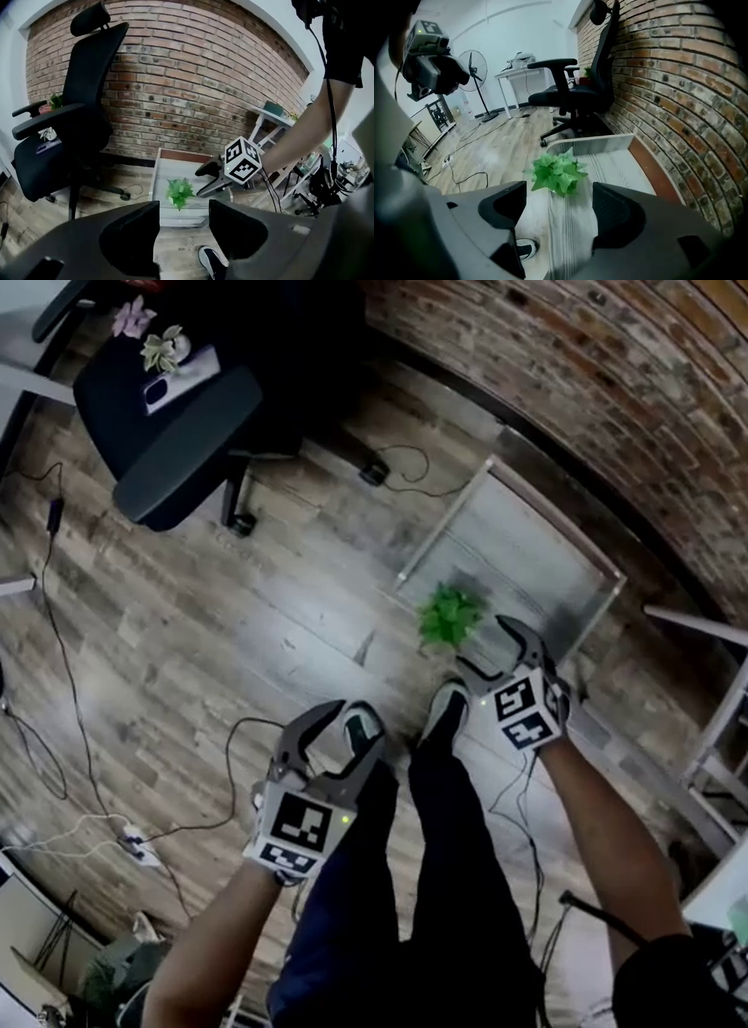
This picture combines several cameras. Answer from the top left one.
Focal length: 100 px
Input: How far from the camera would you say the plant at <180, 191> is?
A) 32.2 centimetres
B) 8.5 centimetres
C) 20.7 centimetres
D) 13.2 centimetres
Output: A) 32.2 centimetres
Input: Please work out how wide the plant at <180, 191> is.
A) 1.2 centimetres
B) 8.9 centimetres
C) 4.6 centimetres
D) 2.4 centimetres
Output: B) 8.9 centimetres
